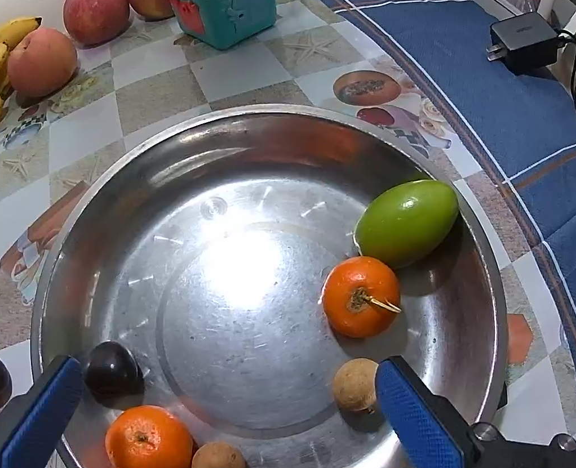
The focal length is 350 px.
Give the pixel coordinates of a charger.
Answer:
[524,40]

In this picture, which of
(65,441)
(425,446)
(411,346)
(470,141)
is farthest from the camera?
(470,141)

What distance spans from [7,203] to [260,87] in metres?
0.22

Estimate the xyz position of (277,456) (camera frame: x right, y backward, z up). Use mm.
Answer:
(-1, -144, -108)

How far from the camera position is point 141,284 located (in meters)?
0.18

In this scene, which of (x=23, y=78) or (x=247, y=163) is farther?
(x=23, y=78)

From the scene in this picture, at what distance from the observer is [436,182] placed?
15.5cm

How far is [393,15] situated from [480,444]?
1.184ft

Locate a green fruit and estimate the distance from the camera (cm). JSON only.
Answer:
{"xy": [406, 222], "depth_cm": 15.3}

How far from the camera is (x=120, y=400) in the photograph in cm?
15.1

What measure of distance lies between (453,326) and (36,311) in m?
0.22

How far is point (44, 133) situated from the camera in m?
0.24

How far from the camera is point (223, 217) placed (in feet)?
0.65

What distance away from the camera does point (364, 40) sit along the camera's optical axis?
0.876 ft

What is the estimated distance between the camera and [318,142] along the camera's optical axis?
193mm

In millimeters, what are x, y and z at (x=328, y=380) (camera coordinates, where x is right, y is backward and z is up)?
(22, -160, -72)

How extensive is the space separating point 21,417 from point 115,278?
0.13 metres

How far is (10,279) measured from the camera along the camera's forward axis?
182mm

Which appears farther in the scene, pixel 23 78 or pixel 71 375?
pixel 23 78

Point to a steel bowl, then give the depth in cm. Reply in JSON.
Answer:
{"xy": [256, 360], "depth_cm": 16.5}

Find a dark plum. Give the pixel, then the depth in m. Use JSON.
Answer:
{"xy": [112, 370], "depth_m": 0.141}
